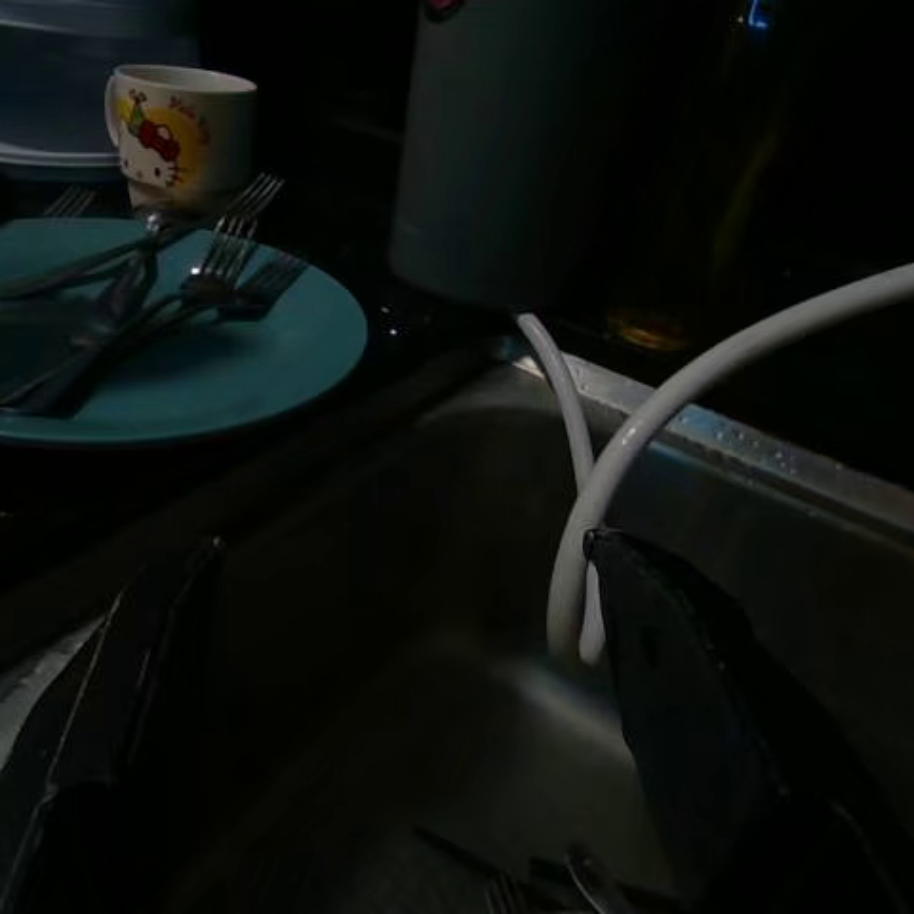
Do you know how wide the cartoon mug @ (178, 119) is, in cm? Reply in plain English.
For the cartoon mug @ (178, 119), the width is 8.6 centimetres.
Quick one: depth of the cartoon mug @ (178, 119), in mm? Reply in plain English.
Looking through the camera, the cartoon mug @ (178, 119) is about 436 millimetres away.
